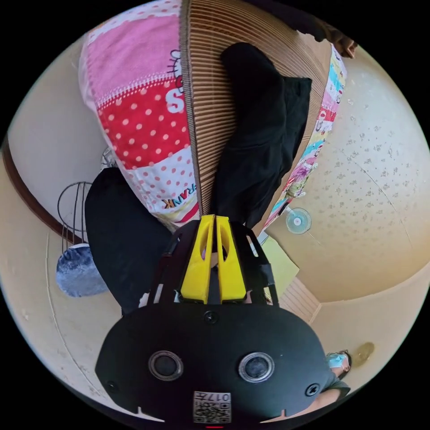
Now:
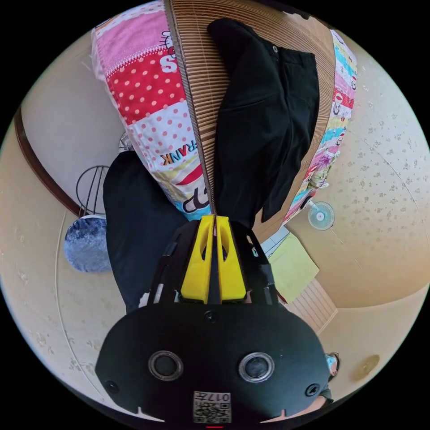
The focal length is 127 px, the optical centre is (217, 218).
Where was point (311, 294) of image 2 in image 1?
[294, 292]
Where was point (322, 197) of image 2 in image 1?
[298, 203]
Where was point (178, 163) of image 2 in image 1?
[179, 206]
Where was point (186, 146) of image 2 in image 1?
[187, 190]
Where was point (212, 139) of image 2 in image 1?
[211, 178]
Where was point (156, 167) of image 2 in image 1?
[157, 209]
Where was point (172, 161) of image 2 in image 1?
[174, 205]
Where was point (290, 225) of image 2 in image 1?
[269, 230]
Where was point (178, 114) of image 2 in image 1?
[181, 161]
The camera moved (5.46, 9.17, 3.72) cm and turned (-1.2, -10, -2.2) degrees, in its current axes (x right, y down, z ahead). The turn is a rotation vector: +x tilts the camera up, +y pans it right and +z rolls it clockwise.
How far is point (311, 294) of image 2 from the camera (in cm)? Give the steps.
Same point in image 1: (294, 292)
Lens distortion: too large to triangulate
Depth ≈ 204.5 cm
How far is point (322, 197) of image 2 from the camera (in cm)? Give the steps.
Same point in image 1: (298, 203)
Lens distortion: too large to triangulate
Depth ≈ 144.0 cm
